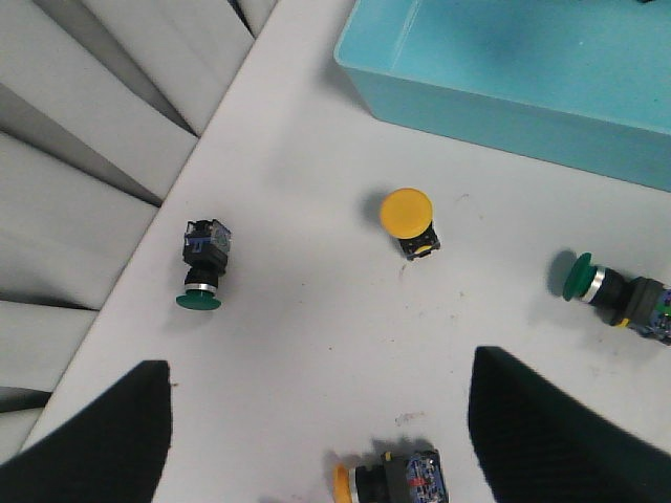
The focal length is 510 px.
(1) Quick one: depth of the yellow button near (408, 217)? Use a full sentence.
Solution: The yellow button near (408, 217) has a depth from the camera of 0.370 meters.
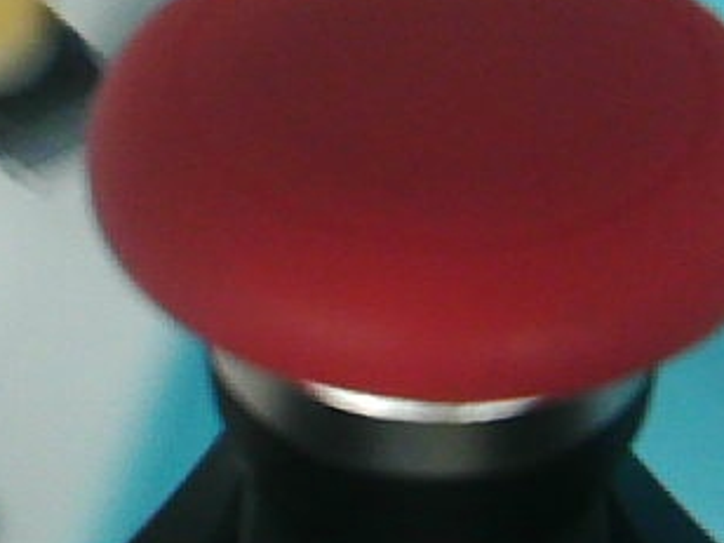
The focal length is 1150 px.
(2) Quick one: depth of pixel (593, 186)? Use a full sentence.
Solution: Pixel (593, 186) has a depth from the camera of 0.063 meters.
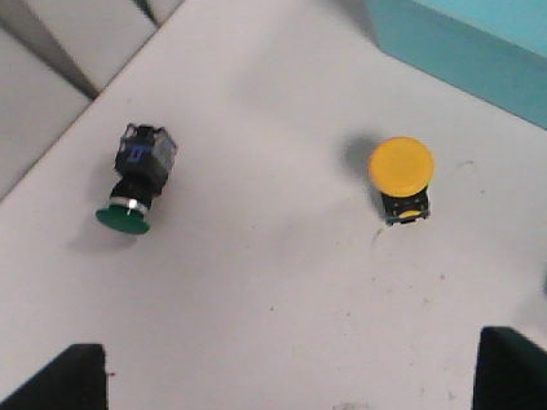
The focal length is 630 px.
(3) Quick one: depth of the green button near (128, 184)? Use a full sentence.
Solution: The green button near (128, 184) has a depth from the camera of 0.451 meters.
